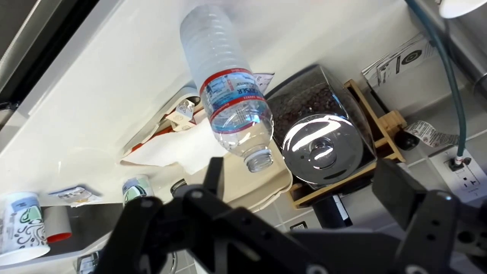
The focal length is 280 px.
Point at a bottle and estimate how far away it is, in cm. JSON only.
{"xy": [237, 110], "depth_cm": 26.2}
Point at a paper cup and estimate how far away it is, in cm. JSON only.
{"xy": [136, 188], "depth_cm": 62.7}
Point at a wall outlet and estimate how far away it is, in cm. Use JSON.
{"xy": [465, 181], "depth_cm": 57.2}
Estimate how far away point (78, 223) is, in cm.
117.0
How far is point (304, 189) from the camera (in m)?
0.637
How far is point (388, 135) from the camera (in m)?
0.575
